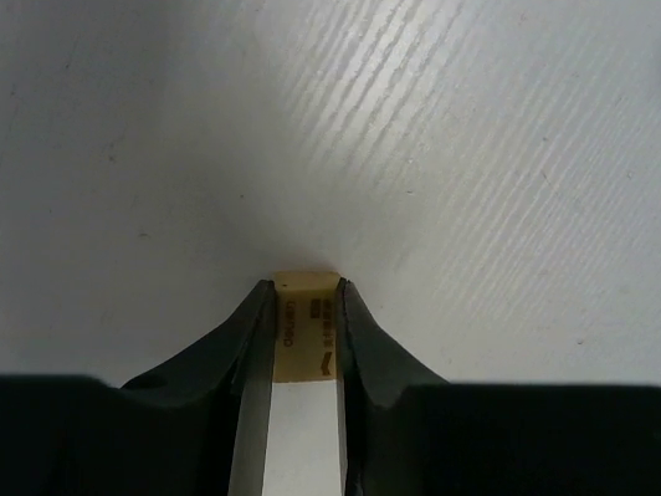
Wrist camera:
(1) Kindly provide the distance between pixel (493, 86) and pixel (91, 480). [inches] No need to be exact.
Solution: about 5 inches
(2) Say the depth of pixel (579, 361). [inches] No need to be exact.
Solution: about 7 inches
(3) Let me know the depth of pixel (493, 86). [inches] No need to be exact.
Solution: about 5 inches
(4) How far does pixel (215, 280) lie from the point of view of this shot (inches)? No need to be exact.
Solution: about 6 inches
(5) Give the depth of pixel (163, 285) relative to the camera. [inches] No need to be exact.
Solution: about 6 inches
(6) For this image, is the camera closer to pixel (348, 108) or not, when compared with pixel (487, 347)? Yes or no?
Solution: yes
